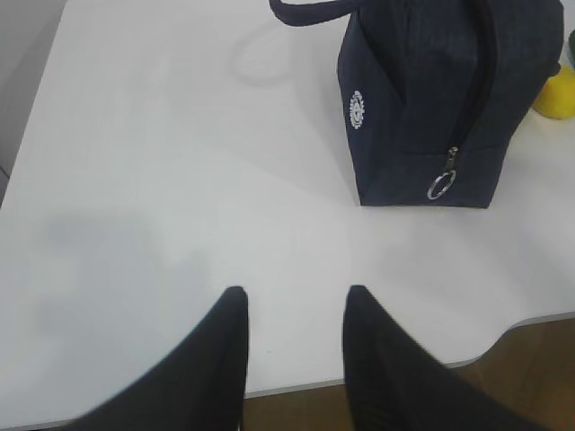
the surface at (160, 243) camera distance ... 44.0 cm
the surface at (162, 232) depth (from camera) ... 44.7 cm
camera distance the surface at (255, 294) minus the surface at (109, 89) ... -14.6 cm
